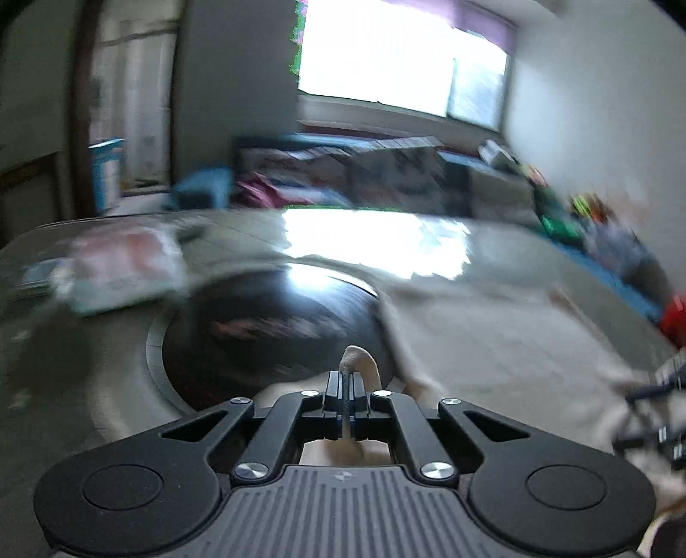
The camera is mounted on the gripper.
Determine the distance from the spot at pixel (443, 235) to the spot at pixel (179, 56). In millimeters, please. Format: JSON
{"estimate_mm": 1907}
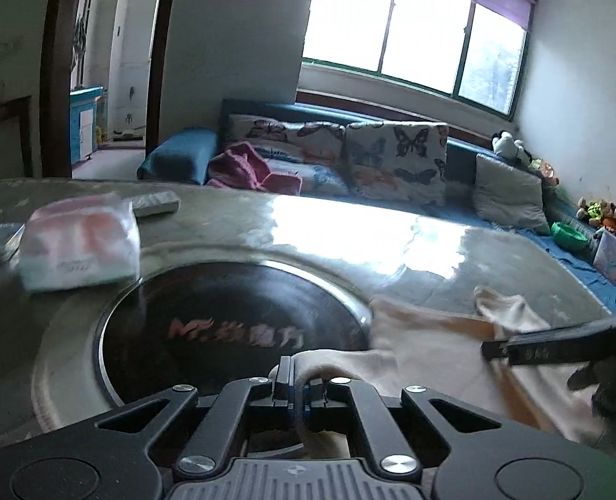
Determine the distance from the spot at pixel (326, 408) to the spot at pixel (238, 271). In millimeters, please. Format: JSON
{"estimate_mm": 273}
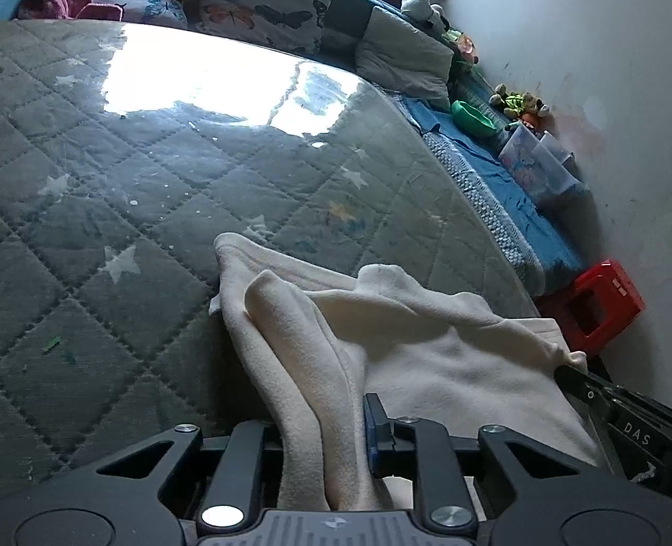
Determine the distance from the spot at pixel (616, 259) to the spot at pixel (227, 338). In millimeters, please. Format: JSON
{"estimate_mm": 2036}
